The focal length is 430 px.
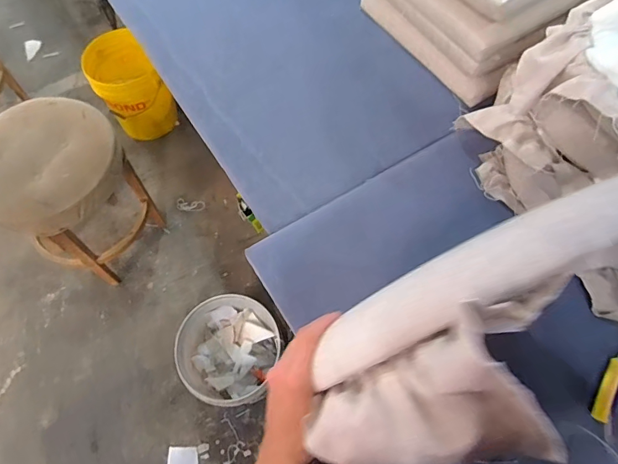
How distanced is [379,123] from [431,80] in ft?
0.609

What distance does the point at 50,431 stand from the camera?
139.1 cm

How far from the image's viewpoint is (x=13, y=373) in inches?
58.58

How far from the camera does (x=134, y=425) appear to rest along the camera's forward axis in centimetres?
141.5

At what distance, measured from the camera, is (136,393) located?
146.0cm

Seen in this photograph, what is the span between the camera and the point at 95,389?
1456 mm

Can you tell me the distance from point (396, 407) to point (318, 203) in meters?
0.630

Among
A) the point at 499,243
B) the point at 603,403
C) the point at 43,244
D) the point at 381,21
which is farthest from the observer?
the point at 43,244

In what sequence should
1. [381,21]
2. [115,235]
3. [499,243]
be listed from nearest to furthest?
[499,243] → [381,21] → [115,235]

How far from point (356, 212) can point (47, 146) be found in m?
0.929

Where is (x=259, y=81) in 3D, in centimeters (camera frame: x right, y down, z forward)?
(-12.9, -39.2, 110.3)

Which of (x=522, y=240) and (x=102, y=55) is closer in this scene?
(x=522, y=240)

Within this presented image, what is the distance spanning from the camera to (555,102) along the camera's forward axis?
75.9 centimetres

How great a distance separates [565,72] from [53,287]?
1764 mm

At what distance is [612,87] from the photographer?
2.260 ft

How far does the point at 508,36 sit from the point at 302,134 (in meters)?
0.473

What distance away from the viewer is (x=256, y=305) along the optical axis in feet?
4.399

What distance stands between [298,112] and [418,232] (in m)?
0.412

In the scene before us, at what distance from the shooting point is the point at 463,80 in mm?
1023

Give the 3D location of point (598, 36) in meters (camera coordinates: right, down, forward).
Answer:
(0.480, -0.325, 0.738)

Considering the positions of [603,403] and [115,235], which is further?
[115,235]

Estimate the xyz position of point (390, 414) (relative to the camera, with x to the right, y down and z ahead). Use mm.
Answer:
(67, 153, 361)
